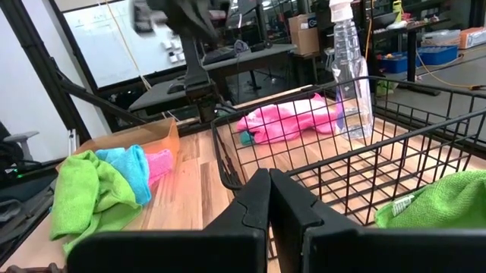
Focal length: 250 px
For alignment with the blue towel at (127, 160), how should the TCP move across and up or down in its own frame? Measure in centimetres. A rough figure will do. left: 23 cm / down: 14 cm
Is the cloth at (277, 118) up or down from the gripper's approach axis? down
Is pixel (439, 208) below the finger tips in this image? yes
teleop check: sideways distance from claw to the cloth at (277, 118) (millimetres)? right: 55 mm
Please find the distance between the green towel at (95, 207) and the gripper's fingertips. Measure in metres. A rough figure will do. 0.38 m
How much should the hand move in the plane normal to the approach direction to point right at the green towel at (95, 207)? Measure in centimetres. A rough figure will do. left: 25 cm / down: 18 cm
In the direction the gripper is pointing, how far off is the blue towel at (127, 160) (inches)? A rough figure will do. 12 in
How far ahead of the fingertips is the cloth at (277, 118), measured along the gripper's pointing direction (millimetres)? 430 mm
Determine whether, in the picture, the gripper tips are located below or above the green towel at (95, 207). above
